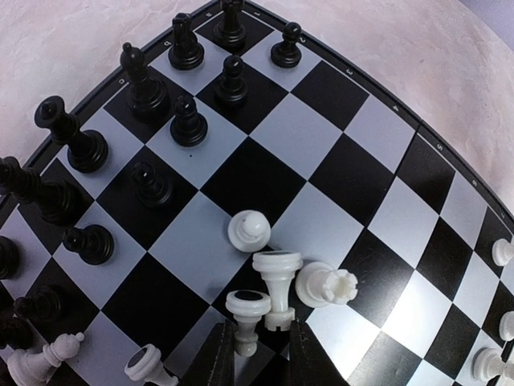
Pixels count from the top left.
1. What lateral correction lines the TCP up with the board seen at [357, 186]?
Right by 4.3 cm
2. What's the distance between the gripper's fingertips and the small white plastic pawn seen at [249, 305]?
1.7 cm
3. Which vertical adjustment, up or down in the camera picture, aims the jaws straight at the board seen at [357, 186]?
Up
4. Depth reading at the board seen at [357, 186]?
12.0 cm
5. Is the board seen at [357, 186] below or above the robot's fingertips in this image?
Above
